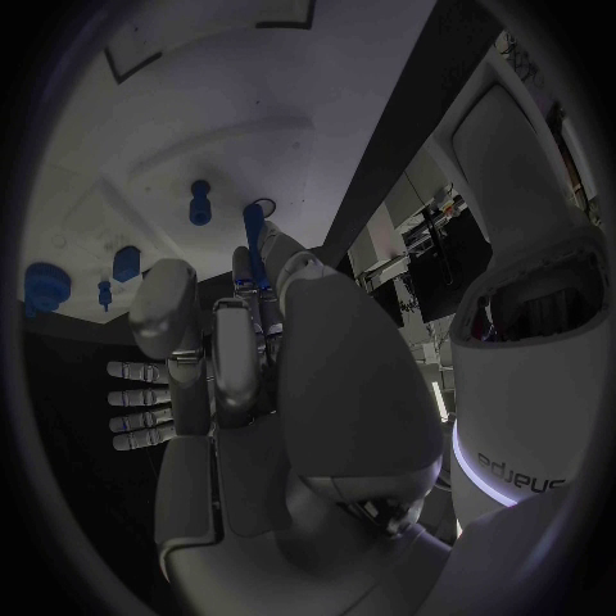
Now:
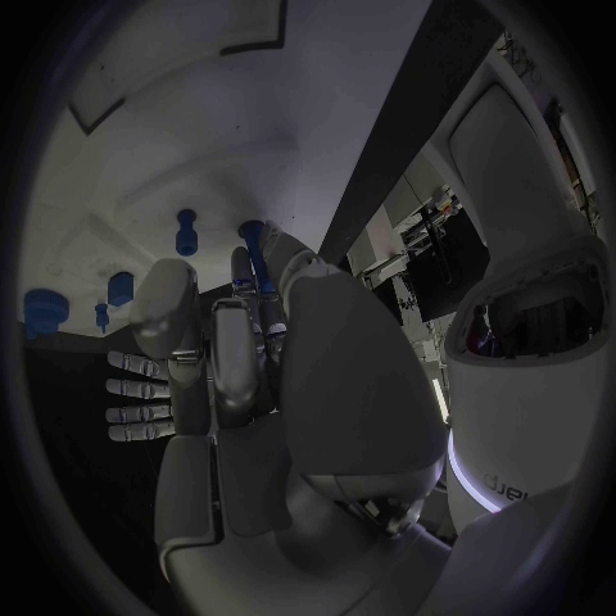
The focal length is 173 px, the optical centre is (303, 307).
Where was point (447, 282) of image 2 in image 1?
[448, 283]
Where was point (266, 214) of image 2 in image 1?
[278, 194]
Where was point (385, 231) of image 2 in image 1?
[387, 231]
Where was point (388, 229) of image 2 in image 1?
[389, 229]
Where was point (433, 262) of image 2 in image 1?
[434, 262]
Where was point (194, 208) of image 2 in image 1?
[209, 180]
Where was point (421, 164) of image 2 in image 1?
[424, 165]
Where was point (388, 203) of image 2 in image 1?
[389, 202]
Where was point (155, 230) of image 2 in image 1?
[167, 201]
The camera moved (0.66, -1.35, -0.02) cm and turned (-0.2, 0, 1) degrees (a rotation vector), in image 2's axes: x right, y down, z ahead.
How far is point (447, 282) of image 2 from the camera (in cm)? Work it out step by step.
Match in image 1: (448, 283)
Lens distortion: too large to triangulate
Depth by eye ≈ 76.5 cm
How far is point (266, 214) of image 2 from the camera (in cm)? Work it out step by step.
Match in image 1: (278, 194)
Lens distortion: too large to triangulate
Depth by eye ≈ 12.2 cm
